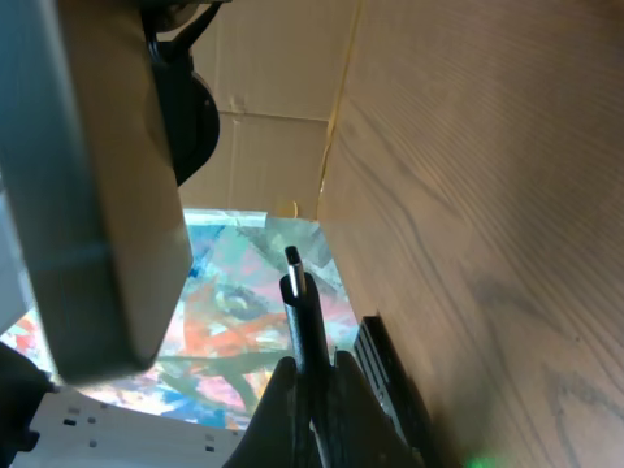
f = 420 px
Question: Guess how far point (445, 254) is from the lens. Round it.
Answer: 0.41 m

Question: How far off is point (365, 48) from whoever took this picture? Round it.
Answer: 0.63 m

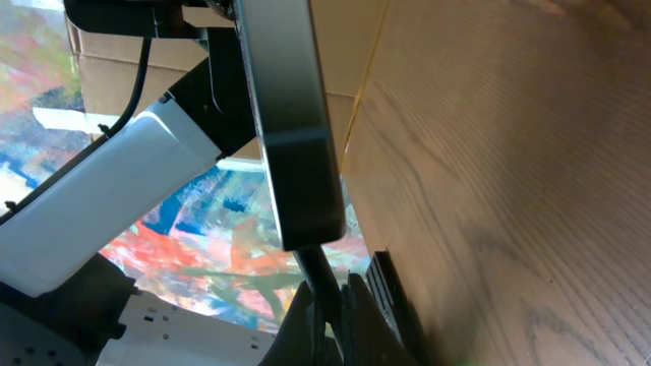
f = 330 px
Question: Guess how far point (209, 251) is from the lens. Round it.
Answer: 1.01 m

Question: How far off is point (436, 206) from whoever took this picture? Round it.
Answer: 0.42 m

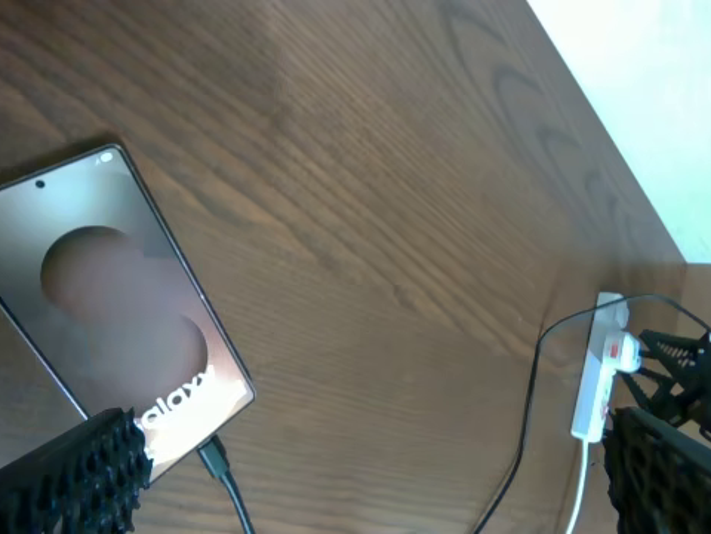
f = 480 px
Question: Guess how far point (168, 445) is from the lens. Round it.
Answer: 0.26 m

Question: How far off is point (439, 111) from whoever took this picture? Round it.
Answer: 0.41 m

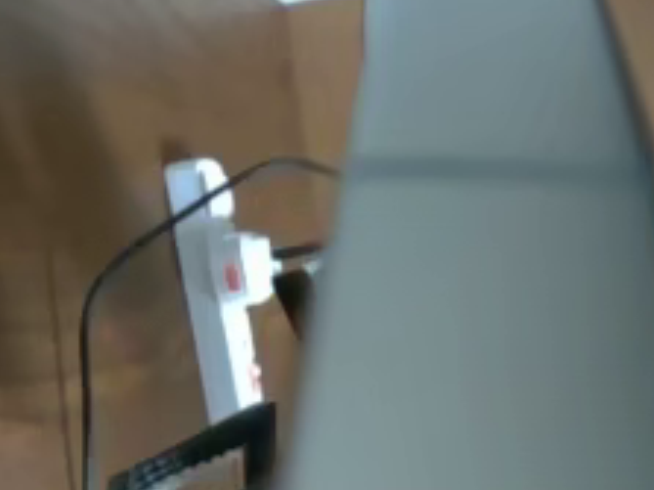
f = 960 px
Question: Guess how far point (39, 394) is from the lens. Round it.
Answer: 0.49 m

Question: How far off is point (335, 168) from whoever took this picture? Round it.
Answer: 1.12 m

